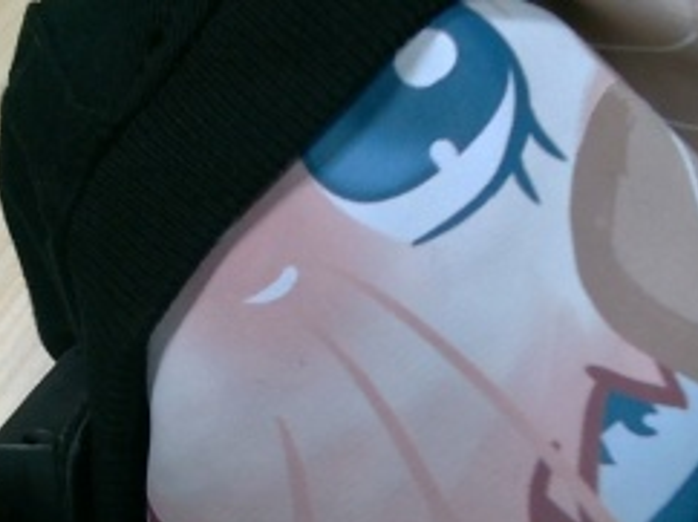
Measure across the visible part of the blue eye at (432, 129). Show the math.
Physical span ≈ 1.3 cm
Endpoints: (379, 79), (496, 190)
Apparent span = sqrt((496 - 379)^2 + (190 - 79)^2) = 161 px
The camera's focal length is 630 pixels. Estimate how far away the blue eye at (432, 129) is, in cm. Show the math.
Depth = focal length * physical span / apparent span = 630 * 1.3 / 161 = 5.1 cm
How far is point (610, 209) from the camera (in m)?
0.051
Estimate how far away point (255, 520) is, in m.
0.051
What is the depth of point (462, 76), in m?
0.051
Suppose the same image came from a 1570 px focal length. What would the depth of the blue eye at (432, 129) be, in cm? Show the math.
Depth = focal length * physical span / apparent span = 1570 * 1.3 / 161 = 12.7 cm
